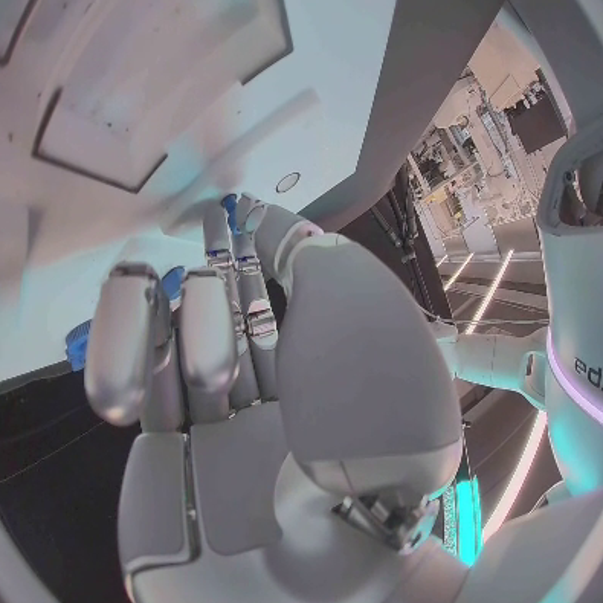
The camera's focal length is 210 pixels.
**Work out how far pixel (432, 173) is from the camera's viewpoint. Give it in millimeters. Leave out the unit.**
3000

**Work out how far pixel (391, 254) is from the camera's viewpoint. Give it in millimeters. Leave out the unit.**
629

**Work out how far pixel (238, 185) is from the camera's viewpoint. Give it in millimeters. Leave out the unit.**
119

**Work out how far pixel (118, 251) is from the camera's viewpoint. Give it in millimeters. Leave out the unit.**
93

